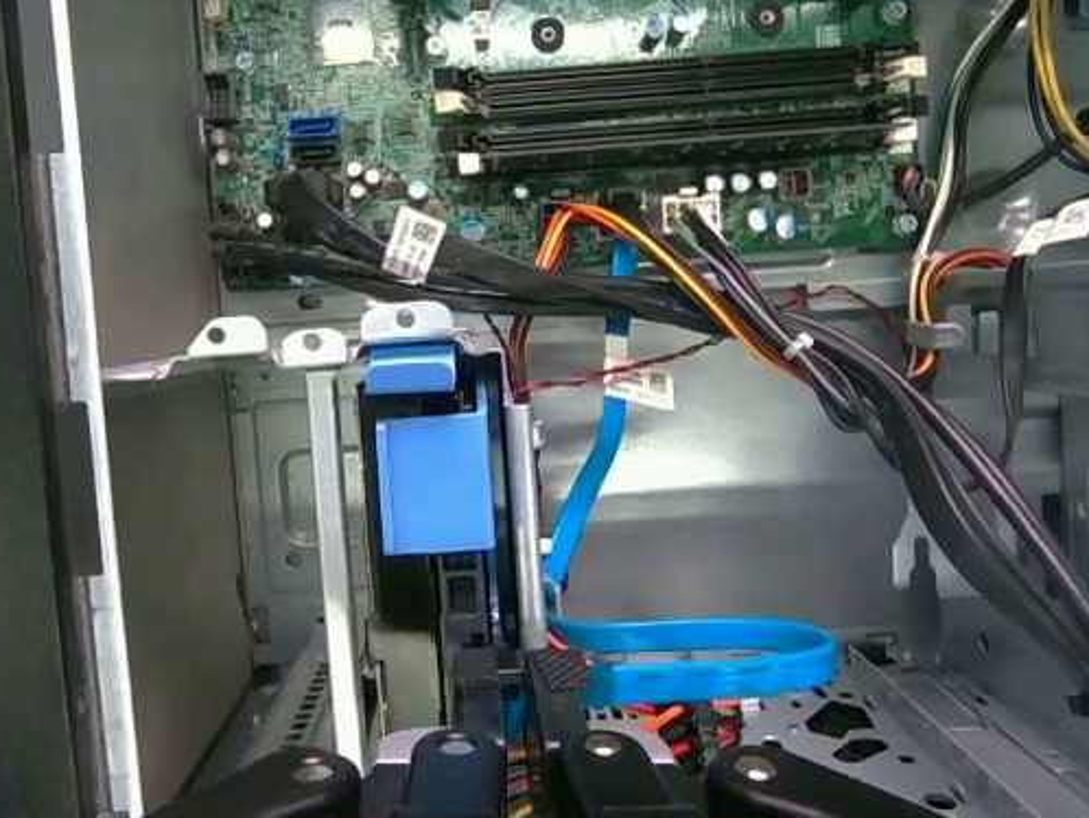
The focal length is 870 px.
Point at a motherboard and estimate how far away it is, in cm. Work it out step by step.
Pixel: (486, 22)
Opposite edges: (202, 38), (912, 38)
Apparent span = 912 - 202 = 710 px
True span: about 24.8 cm
Distance = focal length * true span / apparent span = 870 * 24.8 / 710 = 30.4 cm
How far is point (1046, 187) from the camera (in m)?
0.30
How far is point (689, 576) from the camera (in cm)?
32.7
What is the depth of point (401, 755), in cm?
11.7
